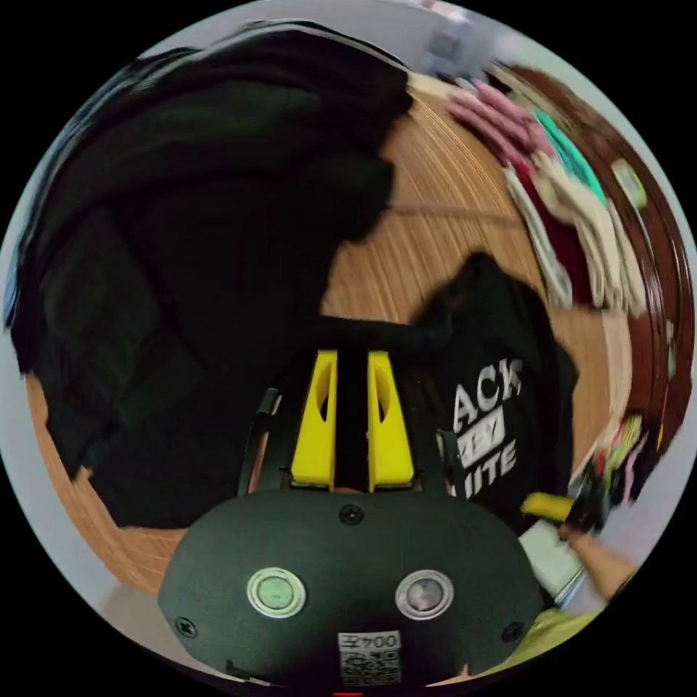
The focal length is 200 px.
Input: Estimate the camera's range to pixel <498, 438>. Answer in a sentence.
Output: From the viewpoint of this photo, pixel <498, 438> is 223 millimeters away.
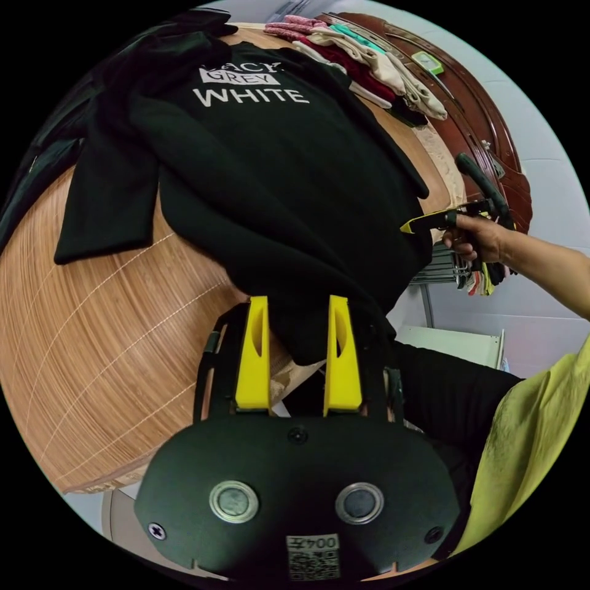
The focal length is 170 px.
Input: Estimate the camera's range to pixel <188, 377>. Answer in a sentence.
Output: From the viewpoint of this photo, pixel <188, 377> is 180 millimeters away.
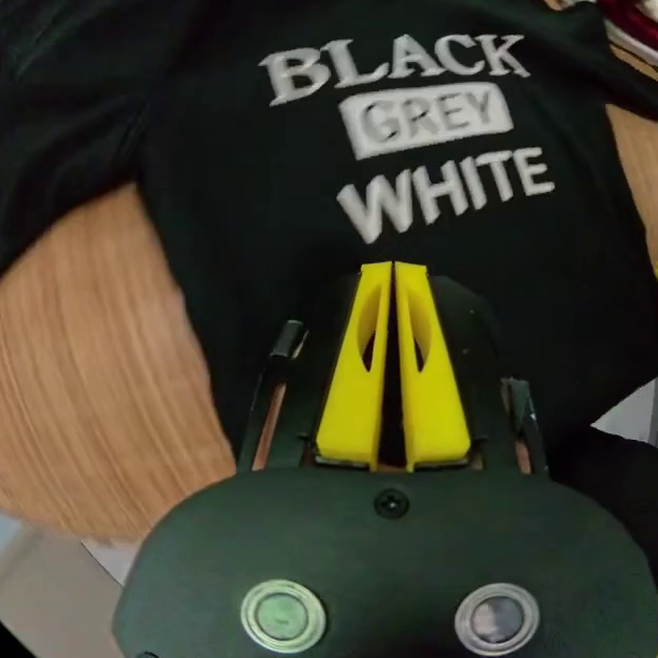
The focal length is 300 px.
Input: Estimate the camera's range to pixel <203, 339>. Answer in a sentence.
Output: From the viewpoint of this photo, pixel <203, 339> is 247 millimeters away.
